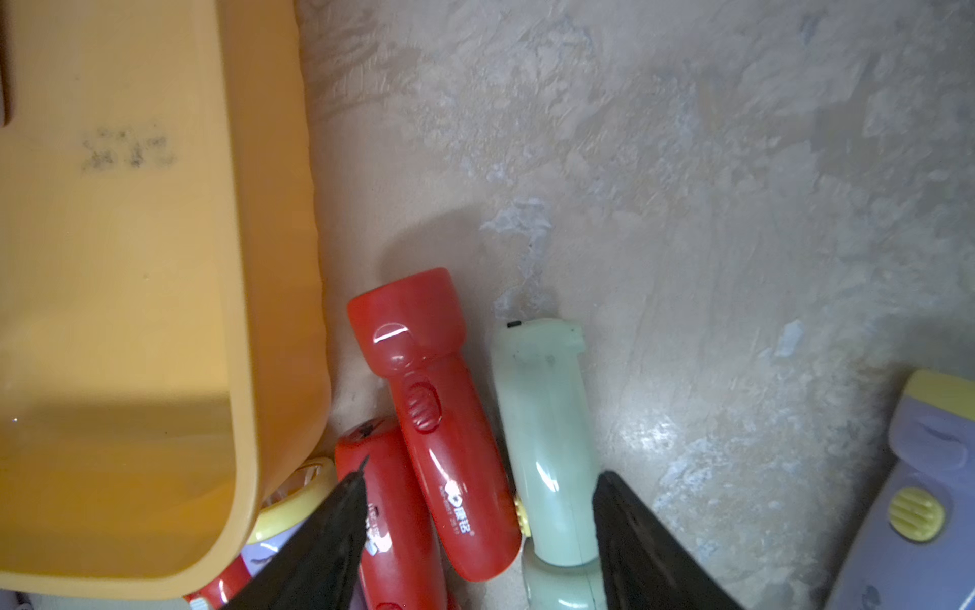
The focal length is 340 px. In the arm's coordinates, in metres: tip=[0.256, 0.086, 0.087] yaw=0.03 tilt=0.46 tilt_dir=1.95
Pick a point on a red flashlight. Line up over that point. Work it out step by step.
Red flashlight: pixel (438, 412)
Spot straight below the gripper: (502, 430)
Error right in the image ≈ -0.024 m
Error up in the image ≈ 0.009 m
Image right, in the arm's axes = (cos(yaw), sin(yaw)) = (cos(0.03), sin(0.03)) = (1.000, 0.030)
Image up, in the arm's axes = (-sin(yaw), cos(yaw)) = (-0.030, 1.000)
Move = error right × image right + error up × image up = -0.024 × (1.000, 0.030) + 0.009 × (-0.030, 1.000) = (-0.024, 0.008) m
Target = tip + move = (0.256, 0.086) + (-0.024, 0.008) = (0.232, 0.094) m
Length of the move = √((-0.024)² + 0.008²) = 0.025 m
Lined up already (within 0.02 m)? 0.025 ≥ 0.02, so no
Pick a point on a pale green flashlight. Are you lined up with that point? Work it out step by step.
Pale green flashlight: pixel (549, 433)
Spot straight below the gripper: (502, 430)
Error right in the image ≈ 0.019 m
Error up in the image ≈ 0.001 m
Image right, in the arm's axes = (cos(yaw), sin(yaw)) = (cos(0.03), sin(0.03)) = (1.000, 0.030)
Image up, in the arm's axes = (-sin(yaw), cos(yaw)) = (-0.030, 1.000)
Move = error right × image right + error up × image up = 0.019 × (1.000, 0.030) + 0.001 × (-0.030, 1.000) = (0.019, 0.002) m
Target = tip + move = (0.256, 0.086) + (0.019, 0.002) = (0.275, 0.088) m
Length of the move = √(0.019² + 0.002²) = 0.019 m
Lined up (within 0.02 m)? 0.019 < 0.02, so yes
